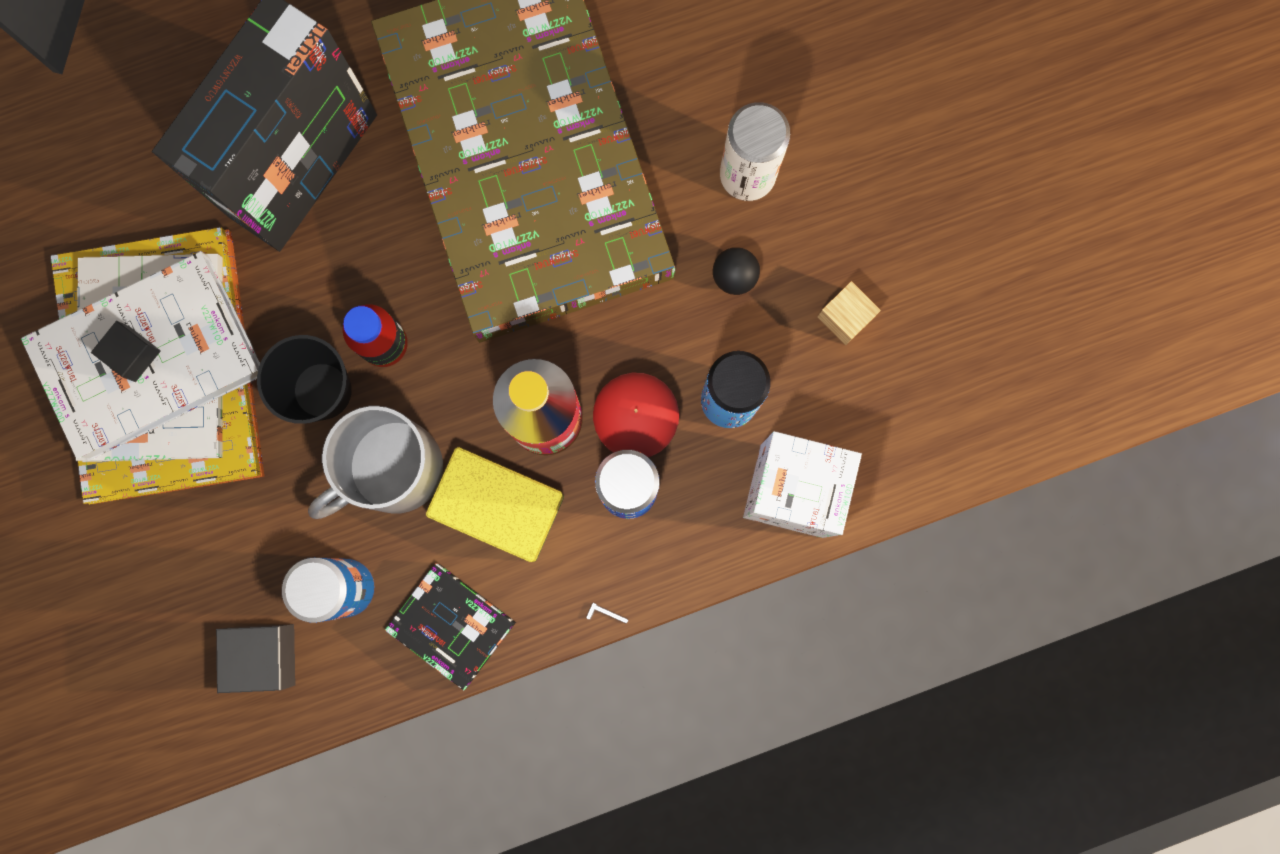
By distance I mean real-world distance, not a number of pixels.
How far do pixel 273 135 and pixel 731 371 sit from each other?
0.42 m

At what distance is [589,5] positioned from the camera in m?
1.36

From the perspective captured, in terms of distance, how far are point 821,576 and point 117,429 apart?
1.21 metres

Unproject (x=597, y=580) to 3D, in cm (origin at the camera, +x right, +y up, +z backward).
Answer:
(-3.9, -14.1, -130.8)

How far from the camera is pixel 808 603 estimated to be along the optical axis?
7.167 feet

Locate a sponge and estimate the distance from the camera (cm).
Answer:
[495, 505], 127.4 cm

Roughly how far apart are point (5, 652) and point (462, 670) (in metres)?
0.42

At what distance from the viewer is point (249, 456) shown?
1296mm

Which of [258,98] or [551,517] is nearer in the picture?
[258,98]

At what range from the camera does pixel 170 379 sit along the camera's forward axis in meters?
1.26

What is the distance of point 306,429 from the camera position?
1.32m

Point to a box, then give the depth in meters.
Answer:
(802, 485), 1.186 meters

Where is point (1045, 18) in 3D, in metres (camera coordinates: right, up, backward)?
(0.386, 0.389, -1.360)

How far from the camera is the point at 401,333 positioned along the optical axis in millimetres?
1296

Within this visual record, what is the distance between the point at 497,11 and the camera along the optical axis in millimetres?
1305

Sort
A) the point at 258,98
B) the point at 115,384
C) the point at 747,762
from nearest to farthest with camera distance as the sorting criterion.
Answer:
the point at 258,98 → the point at 115,384 → the point at 747,762

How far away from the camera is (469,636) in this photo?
1.28 meters

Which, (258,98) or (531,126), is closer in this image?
(258,98)

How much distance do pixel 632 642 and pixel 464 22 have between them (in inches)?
44.44
